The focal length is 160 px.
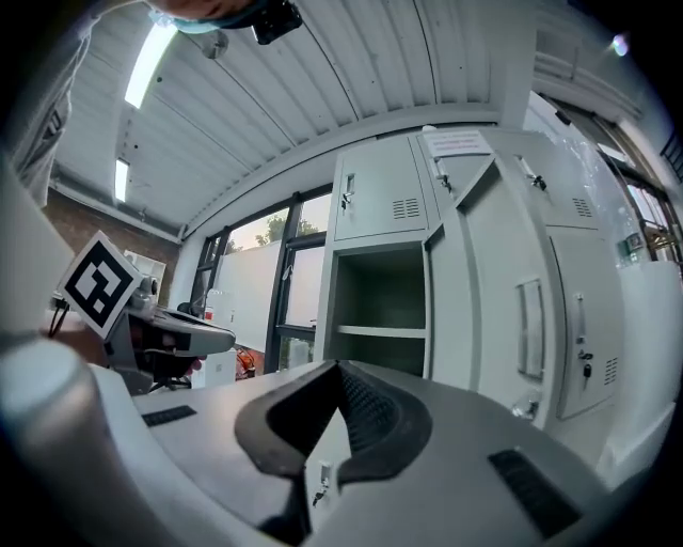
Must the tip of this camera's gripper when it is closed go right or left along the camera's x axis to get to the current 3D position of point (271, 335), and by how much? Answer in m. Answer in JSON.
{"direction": "left", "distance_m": 0.607}

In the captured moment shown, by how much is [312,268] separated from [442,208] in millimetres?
1161

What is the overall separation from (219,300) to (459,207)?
147.8 centimetres

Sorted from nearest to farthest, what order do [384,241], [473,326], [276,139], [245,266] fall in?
[473,326] < [384,241] < [276,139] < [245,266]

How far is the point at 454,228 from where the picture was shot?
0.23m

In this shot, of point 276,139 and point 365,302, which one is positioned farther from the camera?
point 276,139

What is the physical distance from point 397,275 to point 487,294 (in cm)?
57.9

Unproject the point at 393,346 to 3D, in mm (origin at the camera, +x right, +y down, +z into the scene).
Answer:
(234, 314, 687)

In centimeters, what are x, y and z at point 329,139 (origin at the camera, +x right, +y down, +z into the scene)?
(-11.7, -127.8, 122.0)

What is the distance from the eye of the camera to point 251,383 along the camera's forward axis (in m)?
0.07

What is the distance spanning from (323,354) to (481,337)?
33.7 centimetres

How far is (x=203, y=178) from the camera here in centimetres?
168.7

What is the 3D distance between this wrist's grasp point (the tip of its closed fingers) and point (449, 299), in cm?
23.7

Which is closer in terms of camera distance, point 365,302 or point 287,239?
point 365,302

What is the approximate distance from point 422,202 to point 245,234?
244.6 centimetres

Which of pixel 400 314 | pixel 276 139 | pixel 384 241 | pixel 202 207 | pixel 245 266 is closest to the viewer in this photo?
pixel 384 241

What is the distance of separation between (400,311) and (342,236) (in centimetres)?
45.6

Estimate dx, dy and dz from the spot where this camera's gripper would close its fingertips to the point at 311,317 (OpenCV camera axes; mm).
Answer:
(-243, 271, 1170)

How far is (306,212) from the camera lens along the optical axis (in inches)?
65.71

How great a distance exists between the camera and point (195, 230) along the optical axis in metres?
2.55

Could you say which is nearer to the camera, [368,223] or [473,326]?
[473,326]

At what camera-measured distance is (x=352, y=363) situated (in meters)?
0.10

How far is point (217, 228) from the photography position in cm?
250.4

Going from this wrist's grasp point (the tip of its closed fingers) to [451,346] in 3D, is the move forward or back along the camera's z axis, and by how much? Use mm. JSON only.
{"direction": "forward", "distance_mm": 113}

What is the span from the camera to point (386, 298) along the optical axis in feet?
2.45

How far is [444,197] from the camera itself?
14.01 inches

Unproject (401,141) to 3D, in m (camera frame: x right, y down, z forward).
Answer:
(0.218, -0.498, 0.466)
